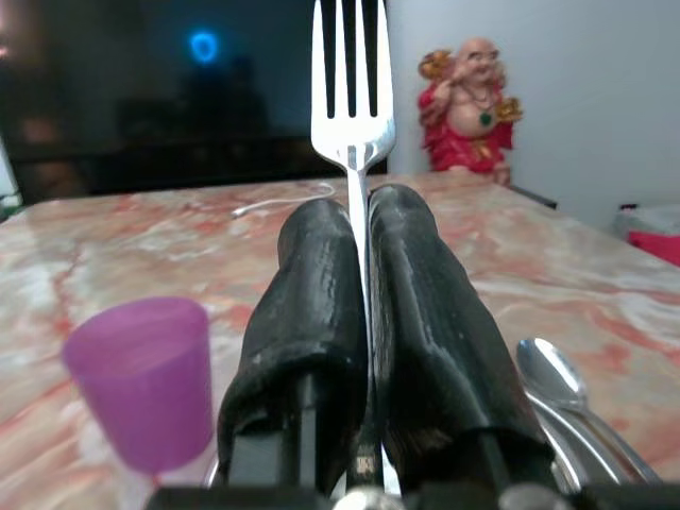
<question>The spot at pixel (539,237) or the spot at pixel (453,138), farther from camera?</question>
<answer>the spot at pixel (453,138)</answer>
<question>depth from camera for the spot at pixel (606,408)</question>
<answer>284 millimetres</answer>
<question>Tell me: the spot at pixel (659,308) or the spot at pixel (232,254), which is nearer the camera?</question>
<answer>the spot at pixel (659,308)</answer>
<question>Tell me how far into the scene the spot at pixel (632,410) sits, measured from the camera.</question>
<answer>281 millimetres</answer>
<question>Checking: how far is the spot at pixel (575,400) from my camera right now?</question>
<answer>277 millimetres</answer>
